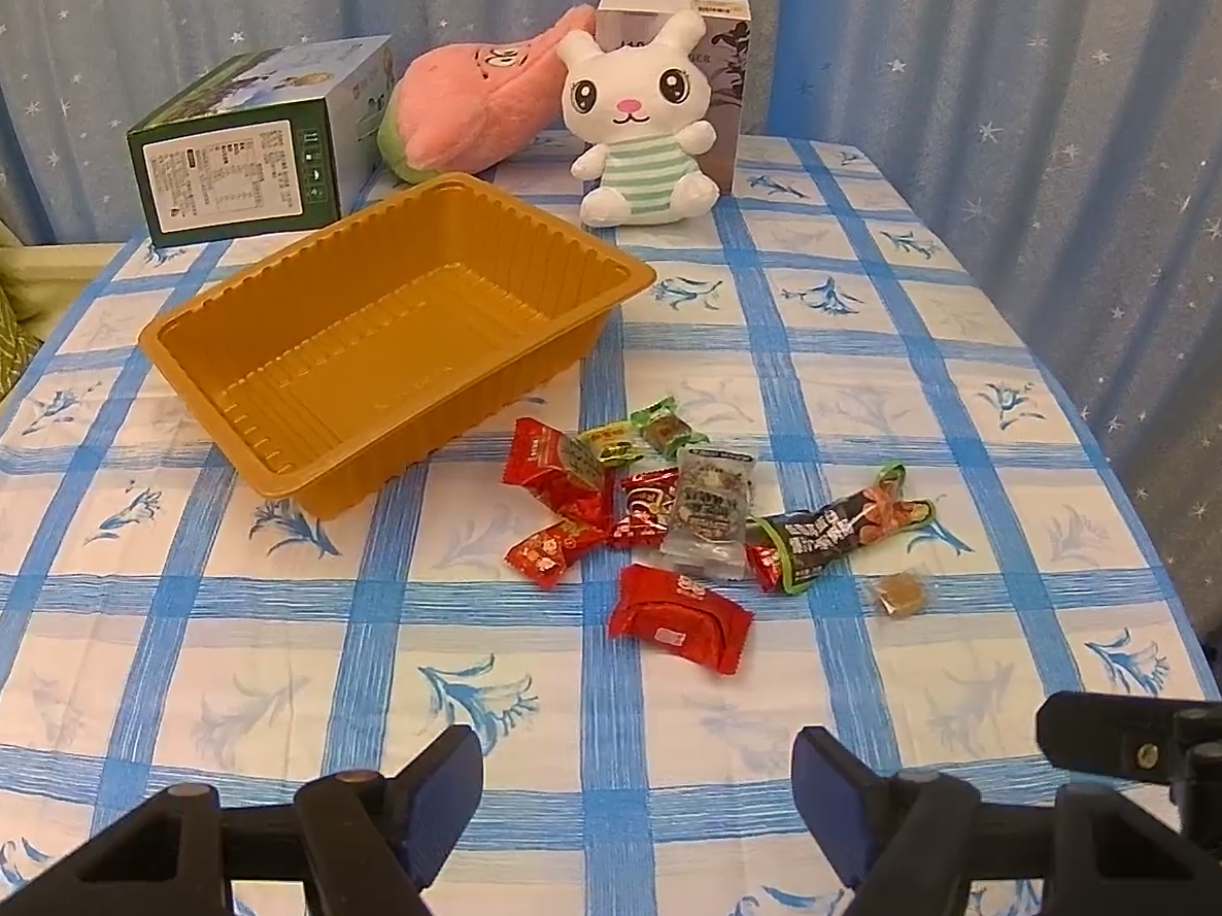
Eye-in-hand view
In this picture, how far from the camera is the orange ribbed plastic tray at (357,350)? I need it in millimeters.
493mm.
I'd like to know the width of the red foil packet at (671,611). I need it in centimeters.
3.5cm.
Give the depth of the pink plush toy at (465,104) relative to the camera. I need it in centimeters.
59.2cm.
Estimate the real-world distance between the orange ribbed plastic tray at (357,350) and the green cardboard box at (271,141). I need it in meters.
0.249m.
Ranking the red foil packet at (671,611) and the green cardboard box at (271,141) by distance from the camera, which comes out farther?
The green cardboard box.
